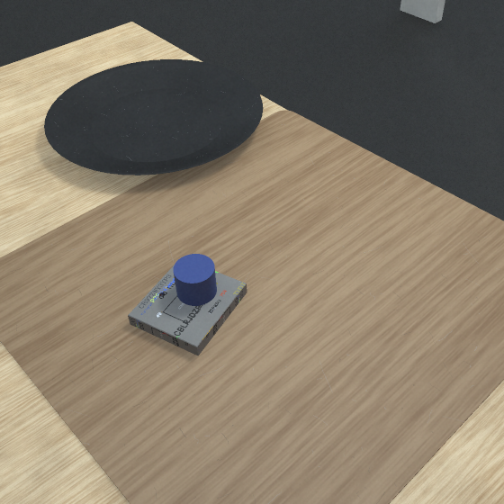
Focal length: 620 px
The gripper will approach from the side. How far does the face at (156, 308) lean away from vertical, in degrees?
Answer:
90
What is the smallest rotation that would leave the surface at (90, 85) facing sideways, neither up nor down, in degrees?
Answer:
68
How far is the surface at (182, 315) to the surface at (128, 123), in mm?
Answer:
291
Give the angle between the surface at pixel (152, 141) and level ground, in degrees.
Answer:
0
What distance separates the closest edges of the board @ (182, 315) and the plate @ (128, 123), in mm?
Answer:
108
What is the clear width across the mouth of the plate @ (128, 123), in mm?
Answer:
227
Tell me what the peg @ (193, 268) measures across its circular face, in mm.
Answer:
31
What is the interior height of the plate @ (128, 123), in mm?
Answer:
15
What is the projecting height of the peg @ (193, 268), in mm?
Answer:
25
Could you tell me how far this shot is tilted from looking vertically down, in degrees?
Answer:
46
